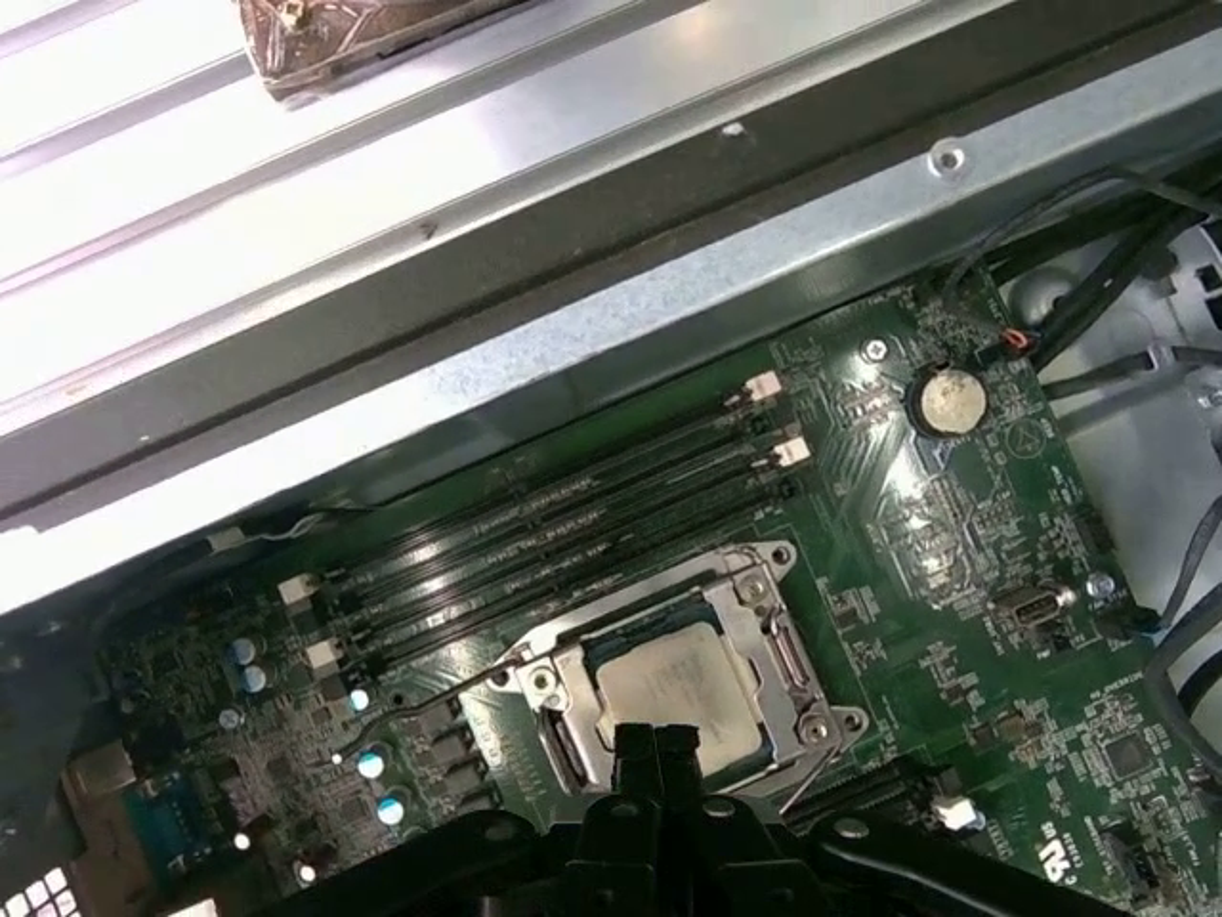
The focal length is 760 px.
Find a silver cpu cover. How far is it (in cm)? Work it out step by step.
Position in the image: (697, 644)
Edges: (549, 754), (802, 647)
Span in the image = sqrt((802 - 549)**2 + (754 - 647)**2) = 275 px
Real span ~ 8.3 cm
Distance from the camera = focal length * real span / span in the image = 760 * 8.3 / 275 = 22.9 cm
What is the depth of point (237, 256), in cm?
26.2
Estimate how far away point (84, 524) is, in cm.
8.6
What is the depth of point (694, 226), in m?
0.087
